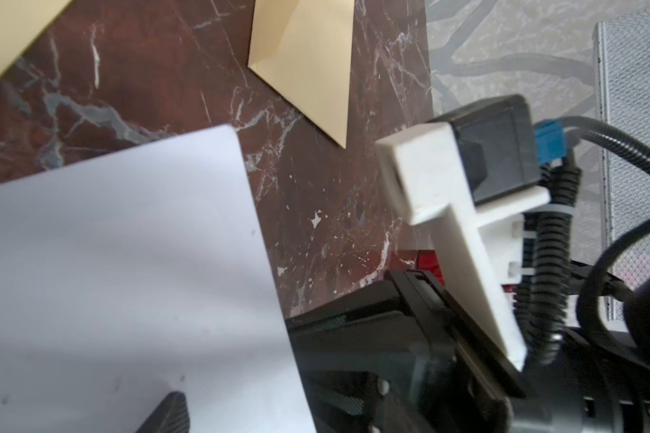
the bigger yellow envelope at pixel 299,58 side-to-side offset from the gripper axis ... right: 0.9 cm
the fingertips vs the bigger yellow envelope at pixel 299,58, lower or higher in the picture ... lower
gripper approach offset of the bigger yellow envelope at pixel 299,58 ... 17.2 cm
